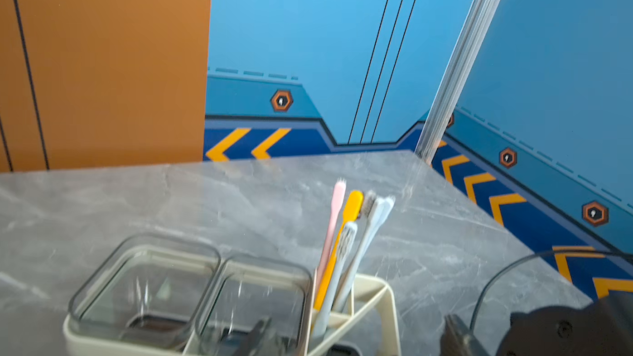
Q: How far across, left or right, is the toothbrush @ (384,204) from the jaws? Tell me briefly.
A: 1.9cm right or so.
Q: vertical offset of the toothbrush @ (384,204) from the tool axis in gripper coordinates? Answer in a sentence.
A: Move 5.5cm down.
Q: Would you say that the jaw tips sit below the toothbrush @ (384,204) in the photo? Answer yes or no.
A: Yes.
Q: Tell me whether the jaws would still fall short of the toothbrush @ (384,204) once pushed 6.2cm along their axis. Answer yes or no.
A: yes
